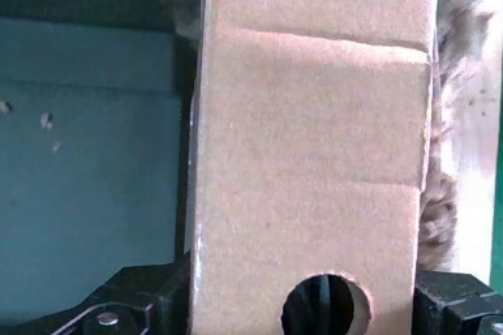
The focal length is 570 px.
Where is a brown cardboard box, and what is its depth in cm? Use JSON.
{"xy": [314, 94], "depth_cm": 12.5}
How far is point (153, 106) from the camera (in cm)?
38.4
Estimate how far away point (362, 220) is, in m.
0.128
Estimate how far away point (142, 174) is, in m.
0.390
